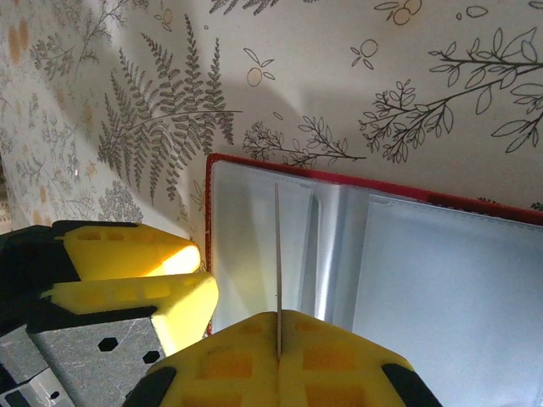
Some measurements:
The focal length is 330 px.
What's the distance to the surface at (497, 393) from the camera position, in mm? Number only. 91
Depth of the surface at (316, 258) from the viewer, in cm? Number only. 12.3
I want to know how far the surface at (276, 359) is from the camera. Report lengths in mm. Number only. 66
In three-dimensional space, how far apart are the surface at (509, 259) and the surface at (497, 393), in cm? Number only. 3.9
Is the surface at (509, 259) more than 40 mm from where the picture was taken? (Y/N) Y.
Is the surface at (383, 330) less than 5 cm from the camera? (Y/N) N.
